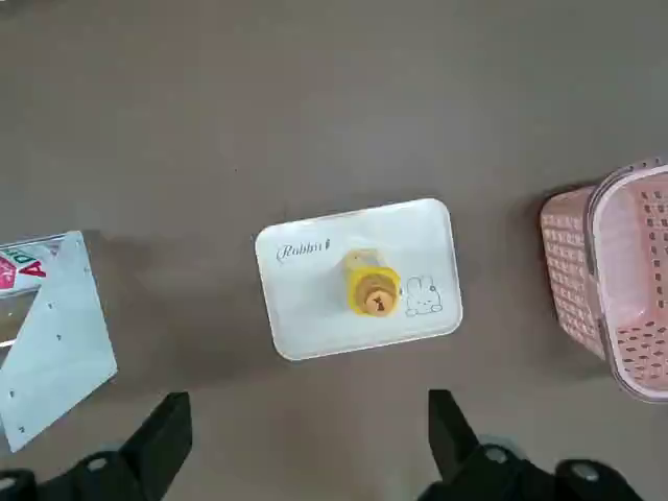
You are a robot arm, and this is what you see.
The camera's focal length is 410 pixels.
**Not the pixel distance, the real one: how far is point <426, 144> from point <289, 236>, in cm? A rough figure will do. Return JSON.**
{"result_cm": 26}

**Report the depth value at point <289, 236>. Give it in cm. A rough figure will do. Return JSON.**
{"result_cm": 64}

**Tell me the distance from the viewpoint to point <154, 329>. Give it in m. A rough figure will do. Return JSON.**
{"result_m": 0.65}

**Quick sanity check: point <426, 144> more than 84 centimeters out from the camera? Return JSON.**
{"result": false}

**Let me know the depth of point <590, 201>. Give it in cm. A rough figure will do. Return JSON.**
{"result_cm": 47}

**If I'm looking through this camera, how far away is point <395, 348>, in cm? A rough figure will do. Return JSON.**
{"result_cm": 66}

